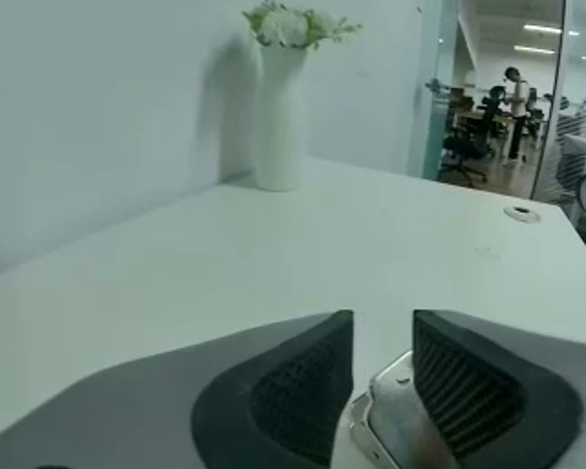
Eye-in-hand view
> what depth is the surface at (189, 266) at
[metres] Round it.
0.30 m
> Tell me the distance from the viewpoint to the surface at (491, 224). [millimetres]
347 mm
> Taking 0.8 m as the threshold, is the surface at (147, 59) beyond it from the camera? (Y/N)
N
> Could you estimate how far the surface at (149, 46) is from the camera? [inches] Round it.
13 in
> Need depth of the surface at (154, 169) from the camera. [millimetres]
410 mm
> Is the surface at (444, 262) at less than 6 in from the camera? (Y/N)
N
